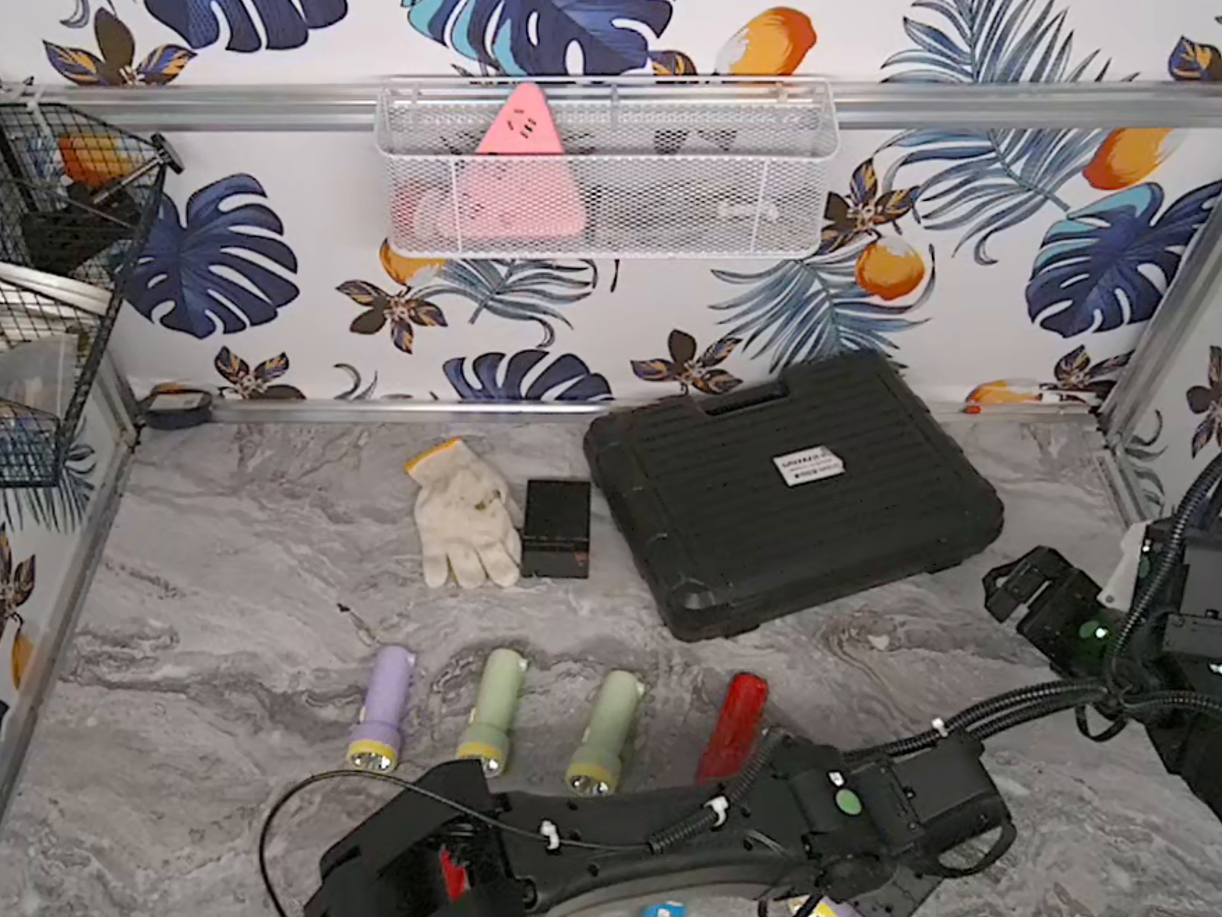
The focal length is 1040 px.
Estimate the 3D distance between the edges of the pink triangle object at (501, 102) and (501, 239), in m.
0.117
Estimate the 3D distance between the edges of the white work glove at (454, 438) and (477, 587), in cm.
19.2
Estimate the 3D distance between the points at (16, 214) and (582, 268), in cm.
55.6
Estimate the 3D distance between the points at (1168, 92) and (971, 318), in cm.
28.8
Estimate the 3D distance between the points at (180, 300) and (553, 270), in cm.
41.9
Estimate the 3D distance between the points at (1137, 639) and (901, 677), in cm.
36.0
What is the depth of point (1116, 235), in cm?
109.8
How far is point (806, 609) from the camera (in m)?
1.056
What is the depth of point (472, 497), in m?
1.140
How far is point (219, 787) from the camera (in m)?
0.947
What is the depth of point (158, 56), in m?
0.938
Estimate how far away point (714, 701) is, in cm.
99.1
